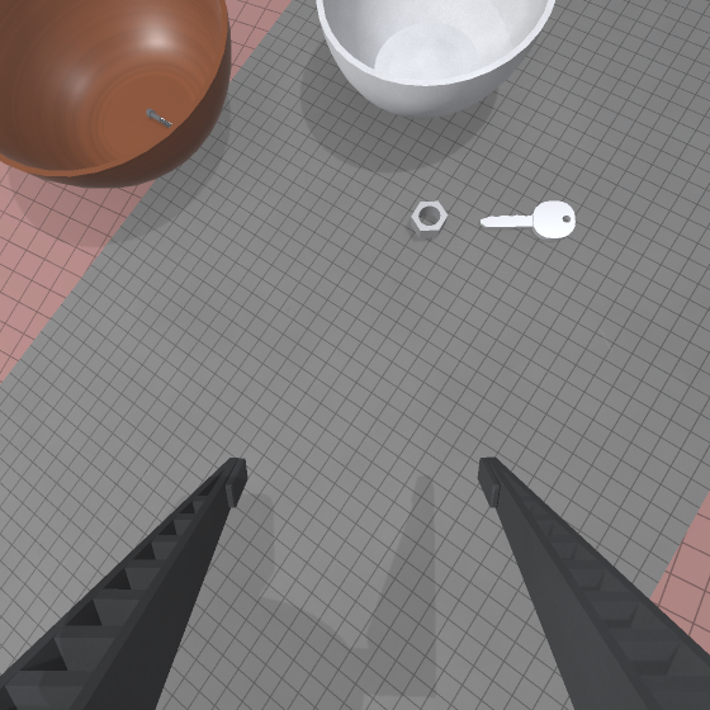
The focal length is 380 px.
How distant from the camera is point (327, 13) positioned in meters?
0.183

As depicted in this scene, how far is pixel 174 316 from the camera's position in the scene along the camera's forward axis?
20.7 centimetres

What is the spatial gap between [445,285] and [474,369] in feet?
0.149

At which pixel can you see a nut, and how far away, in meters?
[430,211], 0.198 meters

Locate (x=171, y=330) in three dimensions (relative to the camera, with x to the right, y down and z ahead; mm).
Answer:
(-100, -14, 206)

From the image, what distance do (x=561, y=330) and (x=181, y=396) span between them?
0.196 m

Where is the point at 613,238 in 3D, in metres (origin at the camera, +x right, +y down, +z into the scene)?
(0.130, -0.058, 0.189)

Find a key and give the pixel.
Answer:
(539,221)

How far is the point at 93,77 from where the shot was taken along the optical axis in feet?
0.751

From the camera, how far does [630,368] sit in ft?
0.585

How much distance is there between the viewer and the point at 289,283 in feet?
0.667

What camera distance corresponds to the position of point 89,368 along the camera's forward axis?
0.207 m

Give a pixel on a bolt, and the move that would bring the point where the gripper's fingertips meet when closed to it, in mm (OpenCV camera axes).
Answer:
[156, 117], offset (-119, -180, 87)

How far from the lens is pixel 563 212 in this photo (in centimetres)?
19.1

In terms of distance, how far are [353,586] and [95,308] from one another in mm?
201

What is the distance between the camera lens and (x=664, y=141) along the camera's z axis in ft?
0.641

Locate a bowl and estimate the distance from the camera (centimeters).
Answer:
(430,48), 21.4 centimeters

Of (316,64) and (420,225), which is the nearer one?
(420,225)

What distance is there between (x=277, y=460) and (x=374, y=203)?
146 mm

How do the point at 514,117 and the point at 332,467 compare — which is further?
the point at 514,117
